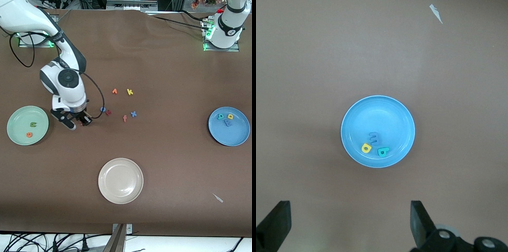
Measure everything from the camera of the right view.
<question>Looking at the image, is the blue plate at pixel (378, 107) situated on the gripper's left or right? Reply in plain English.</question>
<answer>The blue plate at pixel (378, 107) is positioned to the gripper's right.</answer>
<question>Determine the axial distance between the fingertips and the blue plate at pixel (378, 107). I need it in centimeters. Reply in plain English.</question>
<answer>Along the tool axis, the blue plate at pixel (378, 107) sits beyond the tool tip by 39.2cm.</answer>
